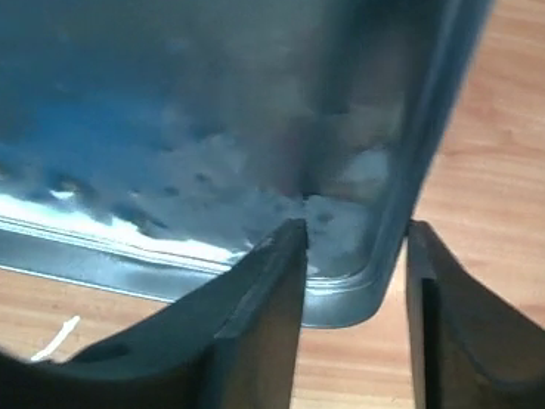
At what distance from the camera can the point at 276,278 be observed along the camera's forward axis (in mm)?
109

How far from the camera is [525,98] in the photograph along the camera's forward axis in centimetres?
35.3

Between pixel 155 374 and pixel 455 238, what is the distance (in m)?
0.320

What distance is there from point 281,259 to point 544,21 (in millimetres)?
304

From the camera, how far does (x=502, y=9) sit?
0.350 meters

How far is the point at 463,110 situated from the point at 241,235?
0.226m

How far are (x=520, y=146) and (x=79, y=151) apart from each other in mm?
269

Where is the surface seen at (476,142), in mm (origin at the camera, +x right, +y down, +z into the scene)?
(119, -36, 357)

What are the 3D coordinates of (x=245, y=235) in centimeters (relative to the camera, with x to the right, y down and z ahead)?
(-0.6, 0.8, 17.4)

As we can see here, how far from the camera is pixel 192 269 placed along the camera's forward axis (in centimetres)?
18.6

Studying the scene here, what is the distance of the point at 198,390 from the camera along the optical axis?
0.067 metres

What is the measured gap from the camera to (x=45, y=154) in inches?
6.80

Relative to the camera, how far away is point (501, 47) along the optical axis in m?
0.352

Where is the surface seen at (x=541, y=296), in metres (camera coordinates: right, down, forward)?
(0.159, 0.055, 0.361)

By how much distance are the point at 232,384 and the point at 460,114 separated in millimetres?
309

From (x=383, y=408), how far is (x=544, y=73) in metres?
0.218

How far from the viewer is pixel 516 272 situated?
0.361m

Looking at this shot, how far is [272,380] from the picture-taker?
10.5 cm
